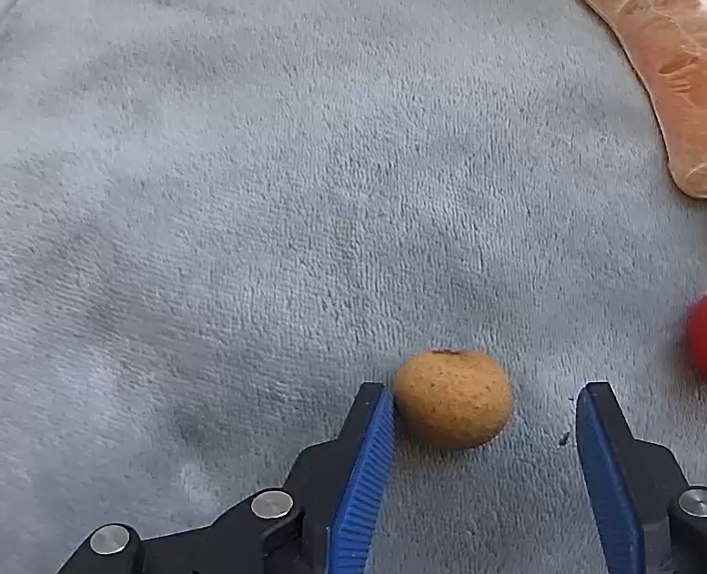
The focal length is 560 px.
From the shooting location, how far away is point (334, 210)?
15.0 cm

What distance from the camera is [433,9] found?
0.548 feet

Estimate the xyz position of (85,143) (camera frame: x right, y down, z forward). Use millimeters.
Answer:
(-84, -41, 153)

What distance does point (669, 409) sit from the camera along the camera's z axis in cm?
14.0

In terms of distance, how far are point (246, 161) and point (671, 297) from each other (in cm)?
13.1

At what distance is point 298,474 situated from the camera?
9.0 cm

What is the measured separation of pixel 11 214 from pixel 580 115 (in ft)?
0.592

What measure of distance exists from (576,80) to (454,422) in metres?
0.116

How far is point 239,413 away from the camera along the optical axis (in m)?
0.138

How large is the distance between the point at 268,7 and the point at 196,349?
4.25 inches

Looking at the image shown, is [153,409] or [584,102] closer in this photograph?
[153,409]

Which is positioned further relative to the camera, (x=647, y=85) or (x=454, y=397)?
(x=647, y=85)

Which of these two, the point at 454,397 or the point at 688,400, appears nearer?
the point at 454,397

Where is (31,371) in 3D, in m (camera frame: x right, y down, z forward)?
(-0.093, 0.024, 0.139)

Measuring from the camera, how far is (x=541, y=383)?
141 millimetres

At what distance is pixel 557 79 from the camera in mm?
161

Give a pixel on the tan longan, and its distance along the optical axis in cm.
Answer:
[452,400], 12.0 cm

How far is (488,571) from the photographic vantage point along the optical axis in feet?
0.423
